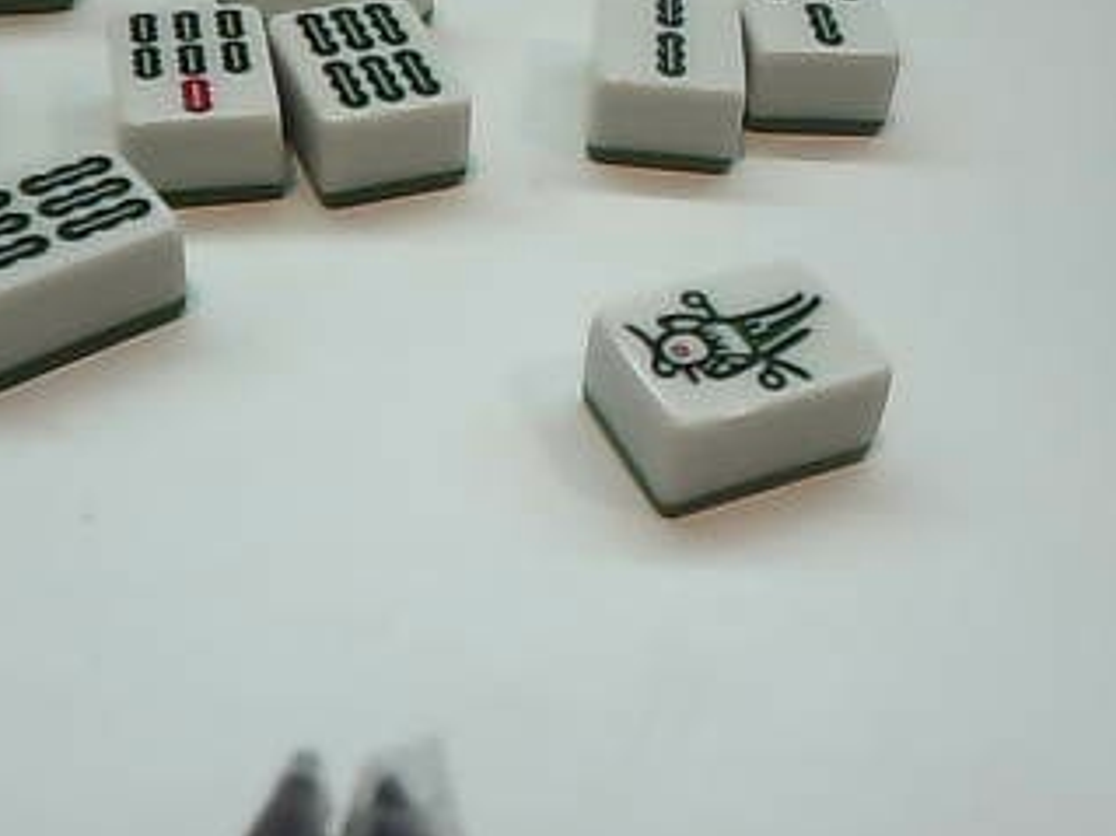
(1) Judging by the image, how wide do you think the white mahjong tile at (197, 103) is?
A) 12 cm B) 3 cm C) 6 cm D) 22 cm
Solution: B
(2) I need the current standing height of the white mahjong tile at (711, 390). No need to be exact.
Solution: 2 cm.
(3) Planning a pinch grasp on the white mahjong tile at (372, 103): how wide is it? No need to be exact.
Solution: 4 cm.
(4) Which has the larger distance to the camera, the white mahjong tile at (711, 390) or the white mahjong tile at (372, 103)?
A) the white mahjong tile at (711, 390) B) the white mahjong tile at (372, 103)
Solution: B
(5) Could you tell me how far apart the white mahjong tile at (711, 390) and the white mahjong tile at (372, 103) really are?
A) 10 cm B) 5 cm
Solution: A
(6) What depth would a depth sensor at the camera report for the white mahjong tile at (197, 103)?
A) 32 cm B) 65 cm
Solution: A
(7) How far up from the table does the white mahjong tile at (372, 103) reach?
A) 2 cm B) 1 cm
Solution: A
